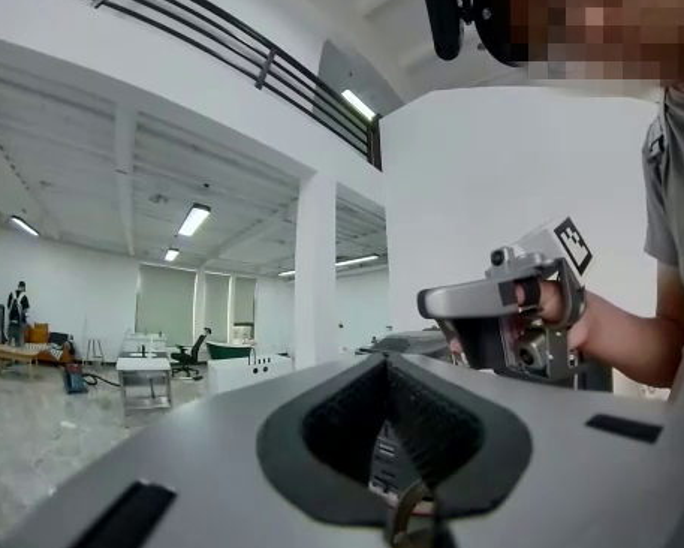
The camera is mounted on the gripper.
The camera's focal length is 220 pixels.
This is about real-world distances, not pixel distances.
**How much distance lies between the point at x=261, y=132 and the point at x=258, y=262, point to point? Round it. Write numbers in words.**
Four hundred sixty-two centimetres.

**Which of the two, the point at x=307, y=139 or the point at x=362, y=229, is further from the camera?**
The point at x=362, y=229.

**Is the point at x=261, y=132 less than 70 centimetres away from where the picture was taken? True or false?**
False.

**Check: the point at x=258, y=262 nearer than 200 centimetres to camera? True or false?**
False.

